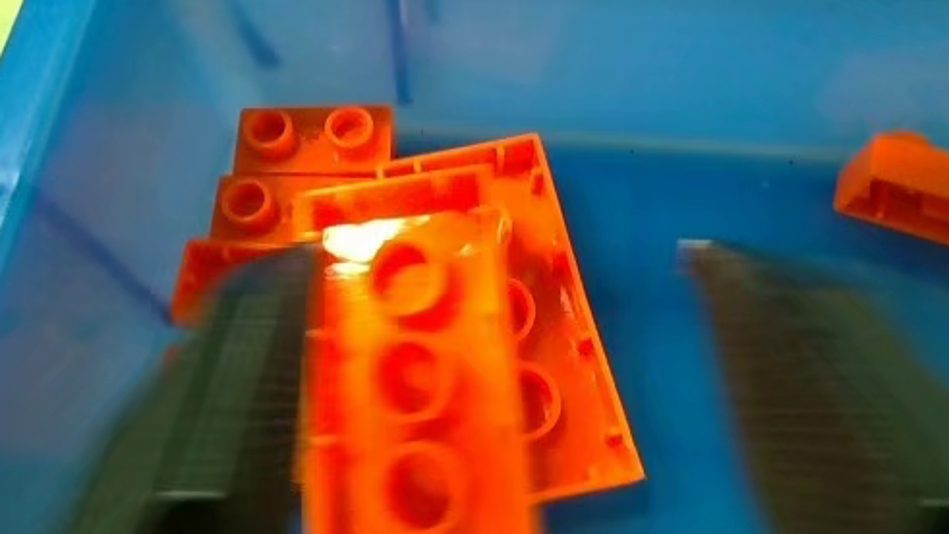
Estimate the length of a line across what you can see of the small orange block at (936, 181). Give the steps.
True size: about 1.6 cm
Endpoints: (922, 237), (944, 151)
Apparent size = sqrt((944 - 922)^2 + (237 - 151)^2) = 89 px
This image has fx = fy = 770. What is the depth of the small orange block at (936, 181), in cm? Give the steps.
Depth = focal length * true size / apparent size = 770 * 1.6 / 89 = 13.8 cm
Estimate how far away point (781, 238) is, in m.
0.147
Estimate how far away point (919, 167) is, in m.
0.135
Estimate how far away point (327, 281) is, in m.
0.114
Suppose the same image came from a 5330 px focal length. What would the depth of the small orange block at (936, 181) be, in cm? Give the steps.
Depth = focal length * true size / apparent size = 5330 * 1.6 / 89 = 95.8 cm
